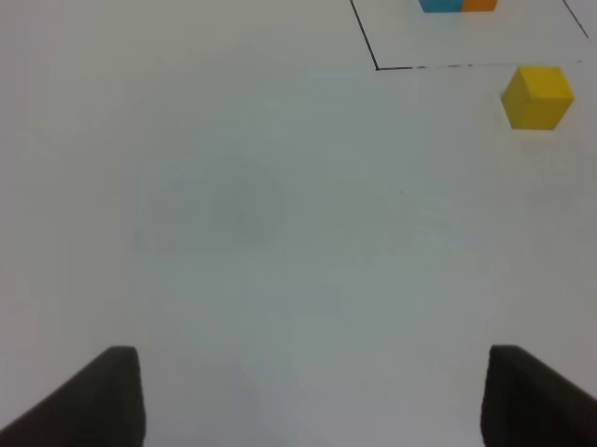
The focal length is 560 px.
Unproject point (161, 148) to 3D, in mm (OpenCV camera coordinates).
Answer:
(-109, -61, 438)

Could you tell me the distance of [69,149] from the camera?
42.5 centimetres

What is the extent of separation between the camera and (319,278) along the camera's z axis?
1.272 ft

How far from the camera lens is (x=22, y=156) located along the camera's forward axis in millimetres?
415

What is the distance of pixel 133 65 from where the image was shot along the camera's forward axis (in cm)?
48.7

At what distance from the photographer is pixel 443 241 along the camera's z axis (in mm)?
420

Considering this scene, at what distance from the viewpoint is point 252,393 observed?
0.336 m

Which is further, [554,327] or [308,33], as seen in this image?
[308,33]

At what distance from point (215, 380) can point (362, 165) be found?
209 millimetres

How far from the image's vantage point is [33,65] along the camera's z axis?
1.548 feet

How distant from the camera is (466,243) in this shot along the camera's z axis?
422mm

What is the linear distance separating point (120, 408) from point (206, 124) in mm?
373

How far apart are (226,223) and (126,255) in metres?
0.071

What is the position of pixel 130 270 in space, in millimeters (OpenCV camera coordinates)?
(-114, 29, 373)

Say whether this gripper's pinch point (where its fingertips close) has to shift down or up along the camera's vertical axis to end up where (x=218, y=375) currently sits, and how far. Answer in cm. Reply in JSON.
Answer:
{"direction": "down", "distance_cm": 5.9}

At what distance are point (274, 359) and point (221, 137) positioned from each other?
0.627 feet

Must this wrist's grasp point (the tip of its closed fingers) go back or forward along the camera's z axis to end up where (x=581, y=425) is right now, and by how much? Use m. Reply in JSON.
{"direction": "back", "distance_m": 0.035}

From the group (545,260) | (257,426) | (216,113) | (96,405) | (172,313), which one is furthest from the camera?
(216,113)

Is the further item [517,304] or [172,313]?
[517,304]

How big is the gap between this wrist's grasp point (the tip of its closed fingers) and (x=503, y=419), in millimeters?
39

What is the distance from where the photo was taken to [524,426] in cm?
10.4

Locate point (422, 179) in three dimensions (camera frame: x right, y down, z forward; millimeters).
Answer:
(95, -38, 454)

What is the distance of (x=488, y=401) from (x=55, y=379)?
0.278m

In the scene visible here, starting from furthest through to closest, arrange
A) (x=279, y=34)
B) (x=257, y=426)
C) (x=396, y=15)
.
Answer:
1. (x=396, y=15)
2. (x=279, y=34)
3. (x=257, y=426)

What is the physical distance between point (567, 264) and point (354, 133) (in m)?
0.193

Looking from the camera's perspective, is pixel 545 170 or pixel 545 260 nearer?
pixel 545 260

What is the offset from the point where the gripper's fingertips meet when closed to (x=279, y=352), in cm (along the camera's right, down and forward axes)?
(-1.8, 4.8, 22.9)
